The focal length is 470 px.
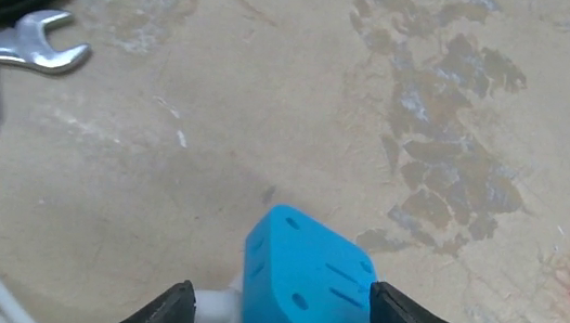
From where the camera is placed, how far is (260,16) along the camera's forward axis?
279 mm

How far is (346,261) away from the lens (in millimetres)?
171

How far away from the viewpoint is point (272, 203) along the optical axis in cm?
24.6

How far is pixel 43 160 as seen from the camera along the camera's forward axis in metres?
0.225

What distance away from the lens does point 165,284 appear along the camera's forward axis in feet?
0.724

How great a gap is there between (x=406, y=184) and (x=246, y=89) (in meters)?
0.105

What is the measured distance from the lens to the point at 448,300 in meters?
0.254

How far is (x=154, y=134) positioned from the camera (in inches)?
9.54

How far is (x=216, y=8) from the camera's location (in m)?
0.274

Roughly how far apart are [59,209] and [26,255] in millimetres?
25

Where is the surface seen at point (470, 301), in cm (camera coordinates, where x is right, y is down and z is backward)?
(10.4, 7.9, -25.7)

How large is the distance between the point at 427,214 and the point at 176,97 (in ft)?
0.503

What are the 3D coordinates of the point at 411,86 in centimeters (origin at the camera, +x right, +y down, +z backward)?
(7.7, -4.5, -29.1)

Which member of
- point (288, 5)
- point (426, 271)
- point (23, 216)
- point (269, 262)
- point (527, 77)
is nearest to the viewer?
point (269, 262)

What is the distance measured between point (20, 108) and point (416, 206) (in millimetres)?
213

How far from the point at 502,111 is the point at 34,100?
0.271 meters

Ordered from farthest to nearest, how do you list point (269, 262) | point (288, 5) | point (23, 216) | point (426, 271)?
point (288, 5) > point (426, 271) > point (23, 216) > point (269, 262)

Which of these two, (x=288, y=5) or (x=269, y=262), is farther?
(x=288, y=5)

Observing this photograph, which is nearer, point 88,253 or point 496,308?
point 88,253

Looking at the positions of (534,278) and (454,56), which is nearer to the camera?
(534,278)

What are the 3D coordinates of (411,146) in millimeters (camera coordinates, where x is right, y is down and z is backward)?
(74, -8, -278)

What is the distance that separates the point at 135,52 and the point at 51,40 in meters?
0.041

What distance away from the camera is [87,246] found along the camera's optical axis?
218 millimetres
